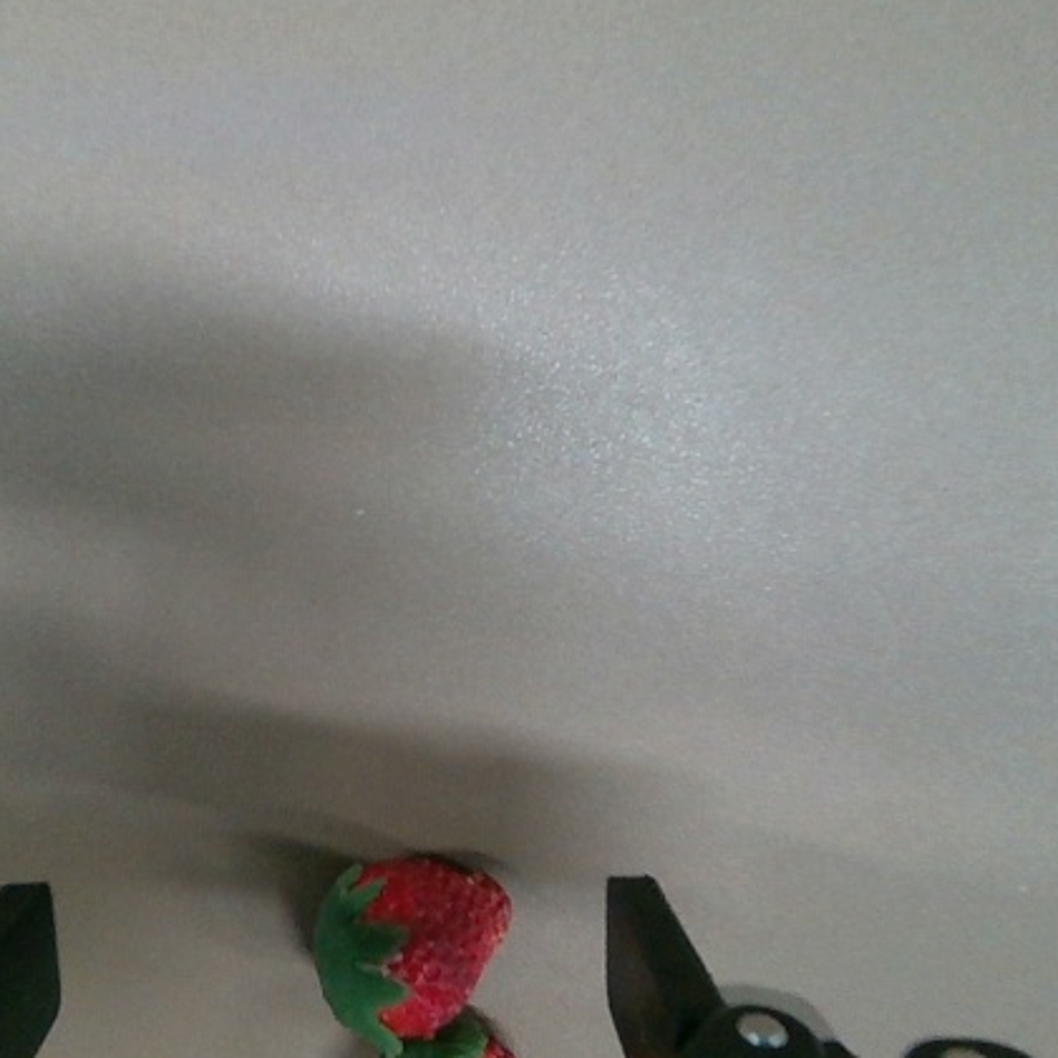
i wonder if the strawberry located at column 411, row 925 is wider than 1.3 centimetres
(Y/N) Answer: Y
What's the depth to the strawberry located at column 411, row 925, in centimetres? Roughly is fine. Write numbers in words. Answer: Eighteen centimetres
